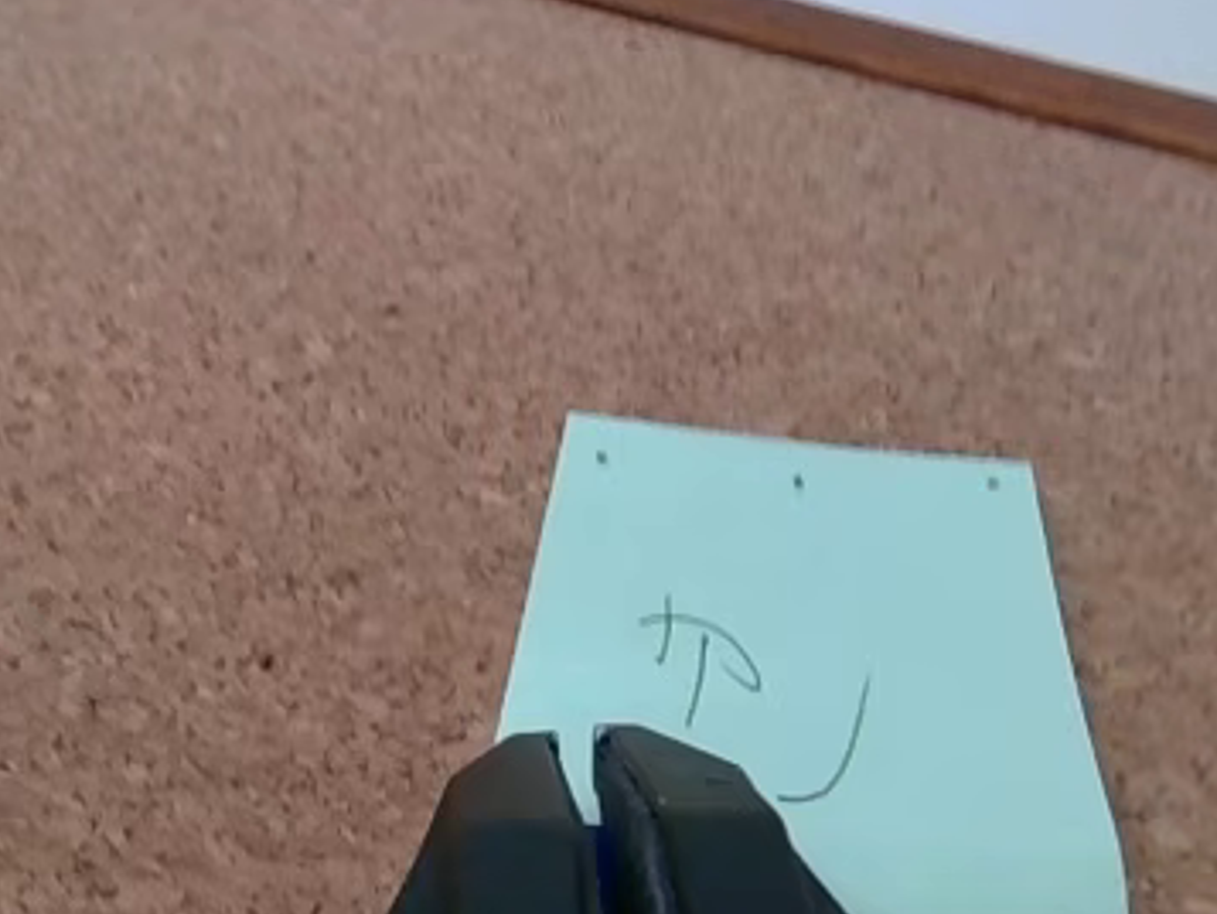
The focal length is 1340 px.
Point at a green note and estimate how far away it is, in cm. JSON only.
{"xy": [833, 734], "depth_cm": 12.3}
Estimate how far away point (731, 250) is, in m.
0.18
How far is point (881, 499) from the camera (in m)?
0.15
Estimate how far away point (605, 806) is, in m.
0.10
